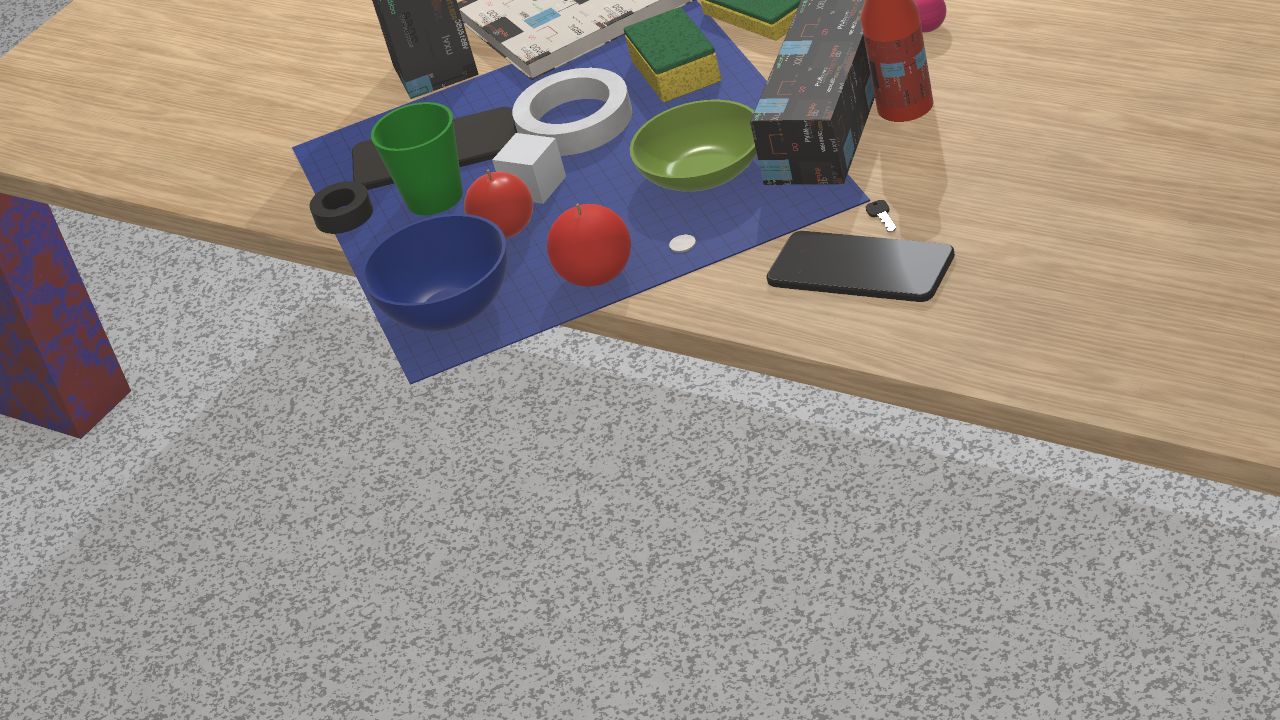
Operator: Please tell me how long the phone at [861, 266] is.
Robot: 0.15 m.
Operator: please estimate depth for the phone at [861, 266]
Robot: 1.99 m.
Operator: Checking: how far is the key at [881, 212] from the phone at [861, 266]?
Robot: 0.08 m.
